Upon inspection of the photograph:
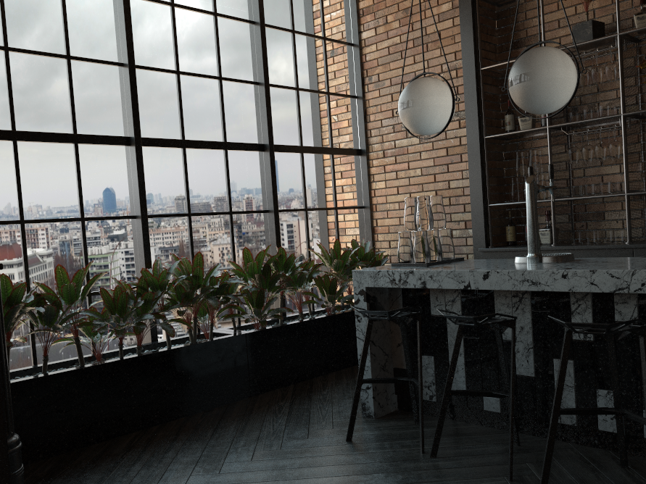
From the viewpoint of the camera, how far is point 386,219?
6178mm

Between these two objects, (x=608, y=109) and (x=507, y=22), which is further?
(x=507, y=22)

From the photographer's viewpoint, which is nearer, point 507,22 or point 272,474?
point 272,474

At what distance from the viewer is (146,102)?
4.70m

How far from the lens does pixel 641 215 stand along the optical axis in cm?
490

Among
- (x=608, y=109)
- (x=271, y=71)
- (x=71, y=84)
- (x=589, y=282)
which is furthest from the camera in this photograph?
(x=271, y=71)

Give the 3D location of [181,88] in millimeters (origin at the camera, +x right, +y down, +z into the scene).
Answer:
(-1071, -1162, 4916)

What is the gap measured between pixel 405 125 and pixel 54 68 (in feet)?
7.61

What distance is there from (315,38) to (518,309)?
3.59m

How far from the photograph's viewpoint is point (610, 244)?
465 cm

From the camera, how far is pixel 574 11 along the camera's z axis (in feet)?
16.9

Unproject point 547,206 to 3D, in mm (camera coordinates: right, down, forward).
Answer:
(1903, -304, 5442)

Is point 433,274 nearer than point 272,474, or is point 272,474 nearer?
point 272,474

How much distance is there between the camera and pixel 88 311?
3.92 meters

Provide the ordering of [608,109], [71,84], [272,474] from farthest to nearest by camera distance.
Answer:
1. [608,109]
2. [71,84]
3. [272,474]

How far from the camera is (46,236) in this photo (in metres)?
4.17

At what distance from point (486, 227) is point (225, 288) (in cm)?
232

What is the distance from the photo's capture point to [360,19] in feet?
20.5

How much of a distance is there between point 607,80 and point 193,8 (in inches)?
125

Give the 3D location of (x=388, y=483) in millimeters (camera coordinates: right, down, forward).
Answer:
(294, 1089, 2868)

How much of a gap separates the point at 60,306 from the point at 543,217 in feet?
12.6

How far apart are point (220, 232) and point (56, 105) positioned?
152 centimetres

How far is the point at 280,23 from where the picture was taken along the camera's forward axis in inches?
222
